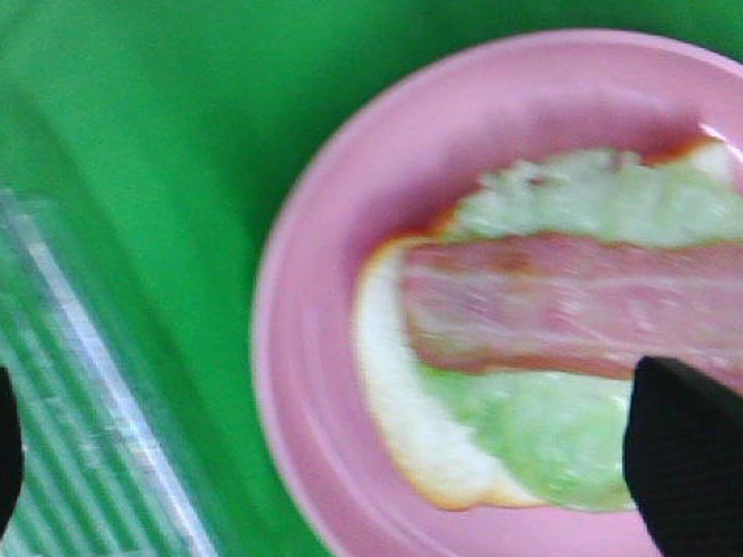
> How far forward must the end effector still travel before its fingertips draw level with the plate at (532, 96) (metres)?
Approx. 0.139 metres.
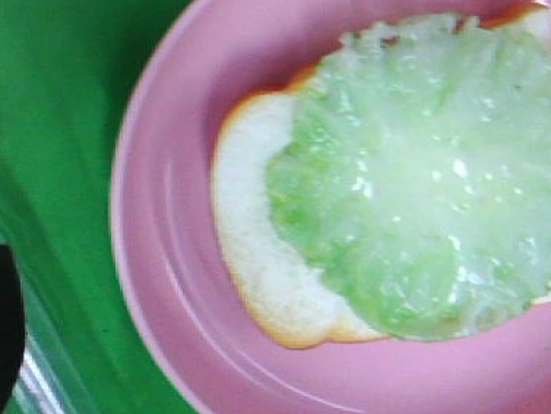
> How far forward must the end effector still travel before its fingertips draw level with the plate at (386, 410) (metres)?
Approx. 0.119 metres.
